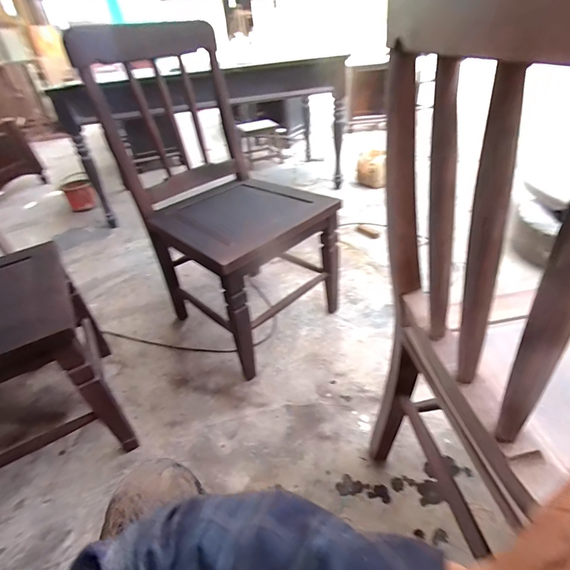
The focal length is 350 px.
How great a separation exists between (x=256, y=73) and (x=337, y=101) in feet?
1.67

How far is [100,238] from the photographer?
2030 millimetres

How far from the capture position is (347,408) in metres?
1.01

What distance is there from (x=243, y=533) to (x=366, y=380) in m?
0.92

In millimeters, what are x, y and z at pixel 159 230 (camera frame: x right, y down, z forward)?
(-414, -180, 1144)

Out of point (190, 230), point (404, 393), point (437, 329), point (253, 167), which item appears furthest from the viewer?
point (253, 167)

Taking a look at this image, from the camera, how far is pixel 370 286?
150.5 centimetres

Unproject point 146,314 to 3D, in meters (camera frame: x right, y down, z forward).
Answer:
(-0.561, 0.120, 1.403)

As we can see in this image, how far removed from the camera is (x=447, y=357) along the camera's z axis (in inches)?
17.48

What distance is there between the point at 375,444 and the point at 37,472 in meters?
0.91

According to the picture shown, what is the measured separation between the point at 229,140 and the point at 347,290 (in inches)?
30.38

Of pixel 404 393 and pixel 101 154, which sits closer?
pixel 404 393

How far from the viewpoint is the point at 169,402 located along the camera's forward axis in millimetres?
1084

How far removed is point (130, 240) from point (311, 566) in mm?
2101

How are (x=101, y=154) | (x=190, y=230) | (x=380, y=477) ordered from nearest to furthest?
(x=380, y=477)
(x=190, y=230)
(x=101, y=154)

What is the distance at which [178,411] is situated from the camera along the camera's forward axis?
1061 millimetres

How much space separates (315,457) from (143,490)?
2.001ft

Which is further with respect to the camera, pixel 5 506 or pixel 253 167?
pixel 253 167

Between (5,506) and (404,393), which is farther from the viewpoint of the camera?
(5,506)

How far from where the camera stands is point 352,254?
1746mm

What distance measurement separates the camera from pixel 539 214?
4.932 ft

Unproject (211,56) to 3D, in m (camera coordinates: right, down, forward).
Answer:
(-0.238, -0.739, 1.115)

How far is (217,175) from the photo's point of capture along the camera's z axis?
50.23 inches
